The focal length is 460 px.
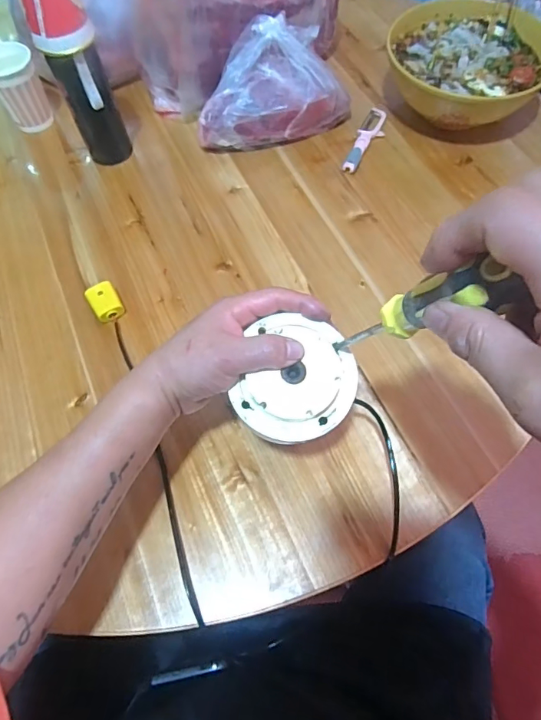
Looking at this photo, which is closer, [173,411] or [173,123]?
[173,411]

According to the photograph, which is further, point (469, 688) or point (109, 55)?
point (109, 55)

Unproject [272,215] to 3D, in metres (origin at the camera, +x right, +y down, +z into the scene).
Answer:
(0.002, -0.193, 0.615)

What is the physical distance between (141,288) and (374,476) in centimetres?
34.9

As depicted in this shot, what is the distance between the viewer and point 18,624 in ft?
0.930

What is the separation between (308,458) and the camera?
46.1cm

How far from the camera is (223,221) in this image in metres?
0.613

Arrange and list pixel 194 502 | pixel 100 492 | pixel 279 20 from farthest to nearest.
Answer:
pixel 279 20
pixel 194 502
pixel 100 492

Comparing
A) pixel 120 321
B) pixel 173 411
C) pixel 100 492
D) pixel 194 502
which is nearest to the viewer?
pixel 100 492

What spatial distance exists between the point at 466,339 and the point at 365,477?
0.283 metres

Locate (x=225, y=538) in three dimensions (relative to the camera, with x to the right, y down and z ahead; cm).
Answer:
(-4.2, 16.8, 42.9)

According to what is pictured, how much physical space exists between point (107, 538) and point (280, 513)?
163mm

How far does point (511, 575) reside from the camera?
104.7cm

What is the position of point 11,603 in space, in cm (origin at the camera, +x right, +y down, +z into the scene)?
(-15.9, 14.9, 28.1)

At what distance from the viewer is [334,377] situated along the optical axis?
14.27 inches

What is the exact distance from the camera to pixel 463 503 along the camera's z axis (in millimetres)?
436

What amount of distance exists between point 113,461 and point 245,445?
0.160 meters

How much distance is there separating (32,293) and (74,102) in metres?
0.249

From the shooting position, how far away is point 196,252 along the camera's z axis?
589 millimetres

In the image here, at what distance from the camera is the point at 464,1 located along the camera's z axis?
0.686 m

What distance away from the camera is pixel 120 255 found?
1.930ft

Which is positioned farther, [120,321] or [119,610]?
[120,321]

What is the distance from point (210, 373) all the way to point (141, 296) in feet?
0.846
